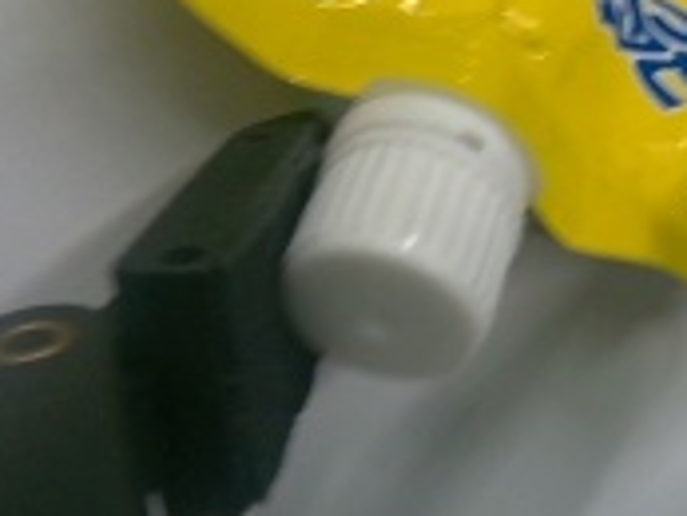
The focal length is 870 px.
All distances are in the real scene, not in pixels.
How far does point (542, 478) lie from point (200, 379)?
50 mm

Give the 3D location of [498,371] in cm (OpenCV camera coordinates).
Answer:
(2.0, 1.4, 10.8)

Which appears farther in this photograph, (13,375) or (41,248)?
(41,248)

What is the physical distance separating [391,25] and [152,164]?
0.108 ft

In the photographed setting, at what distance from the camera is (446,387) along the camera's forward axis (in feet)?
0.348

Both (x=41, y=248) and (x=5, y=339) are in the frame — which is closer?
(x=5, y=339)

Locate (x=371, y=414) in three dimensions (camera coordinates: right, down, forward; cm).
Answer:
(0.4, 1.8, 10.2)

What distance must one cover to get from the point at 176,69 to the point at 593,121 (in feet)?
0.176

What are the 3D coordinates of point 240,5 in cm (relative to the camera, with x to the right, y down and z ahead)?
(-1.0, -2.7, 9.4)

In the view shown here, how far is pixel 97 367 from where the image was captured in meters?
0.071

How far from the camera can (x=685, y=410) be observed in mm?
114

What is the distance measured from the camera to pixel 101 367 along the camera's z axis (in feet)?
0.232

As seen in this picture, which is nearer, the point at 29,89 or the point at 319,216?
the point at 319,216

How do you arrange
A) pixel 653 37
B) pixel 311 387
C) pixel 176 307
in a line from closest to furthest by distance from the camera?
pixel 176 307
pixel 311 387
pixel 653 37

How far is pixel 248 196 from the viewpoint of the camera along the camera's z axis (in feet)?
0.262

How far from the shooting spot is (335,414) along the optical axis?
0.101 m

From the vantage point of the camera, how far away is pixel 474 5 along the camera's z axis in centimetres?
10.0

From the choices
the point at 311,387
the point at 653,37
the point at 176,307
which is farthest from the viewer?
the point at 653,37

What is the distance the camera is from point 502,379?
0.108m

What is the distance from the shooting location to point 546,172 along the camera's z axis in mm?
96

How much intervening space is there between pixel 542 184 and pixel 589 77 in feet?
0.084
